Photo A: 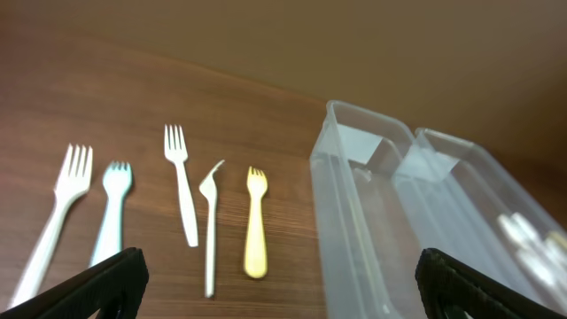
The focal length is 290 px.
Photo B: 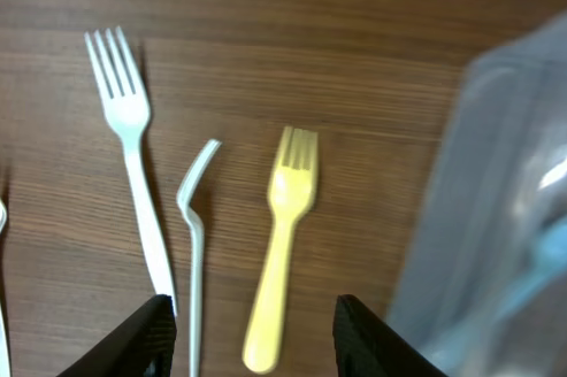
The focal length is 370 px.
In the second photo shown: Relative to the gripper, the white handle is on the left.
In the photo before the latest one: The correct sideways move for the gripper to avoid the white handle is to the right.
